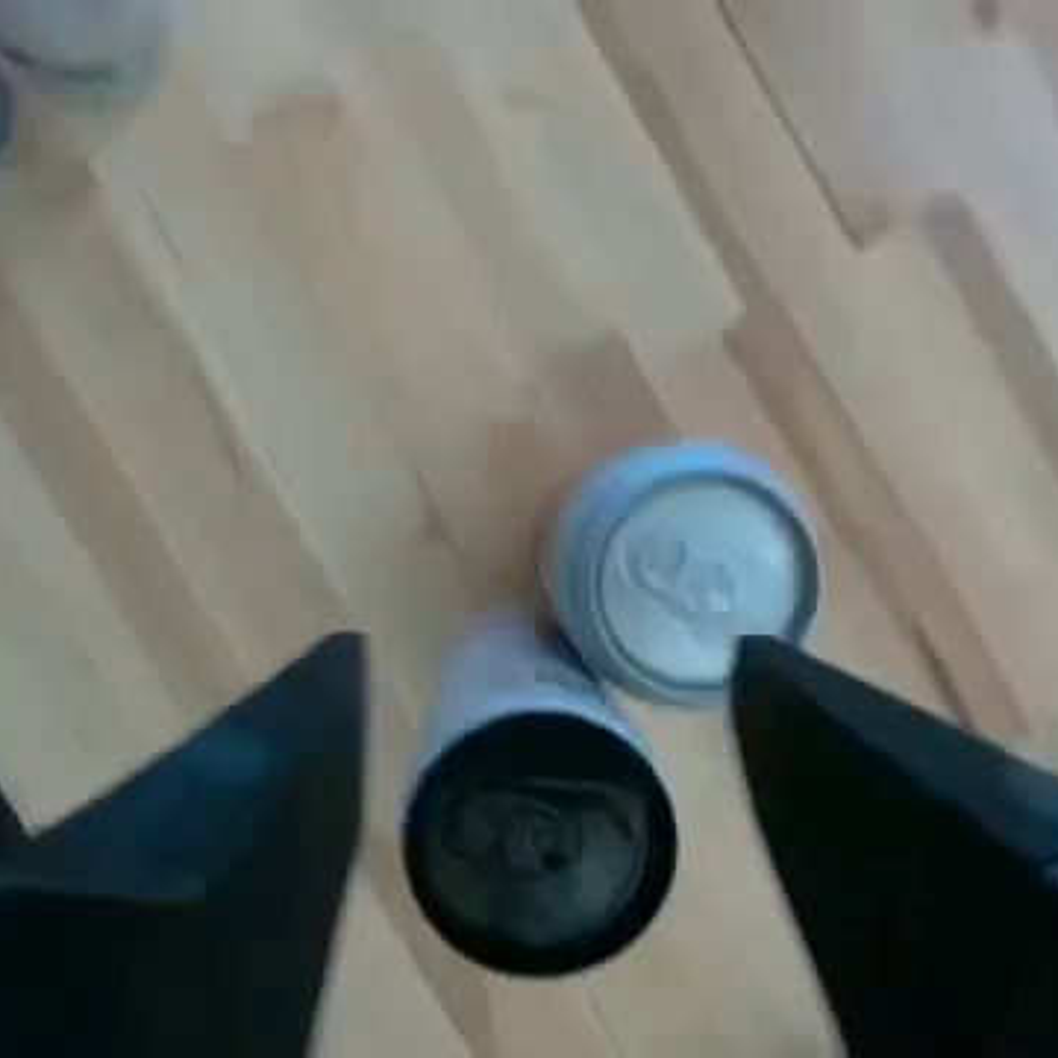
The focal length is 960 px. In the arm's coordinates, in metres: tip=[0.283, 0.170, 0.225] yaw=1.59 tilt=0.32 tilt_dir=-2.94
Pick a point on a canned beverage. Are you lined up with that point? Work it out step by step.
Canned beverage: at (680, 568)
Spot straight below the gripper: (559, 575)
Error right in the picture: about 0.027 m
Error up in the picture: about 0.002 m
Picture right, in the arm's axes = (cos(yaw), sin(yaw)) = (cos(1.59), sin(1.59)) = (-0.019, 1.000)
Picture up, in the arm's axes = (-sin(yaw), cos(yaw)) = (-1.000, -0.019)
Move = error right * picture right + error up * picture up = 0.027 * (-0.019, 1.000) + 0.002 * (-1.000, -0.019) = (-0.003, 0.027) m
Target = tip + move = (0.283, 0.170) + (-0.003, 0.027) = (0.280, 0.197) m
Distance to move = sqrt((-0.003)^2 + 0.027^2) = 0.027 m
Lined up (within 0.02 m)? 0.027 >= 0.02, so no
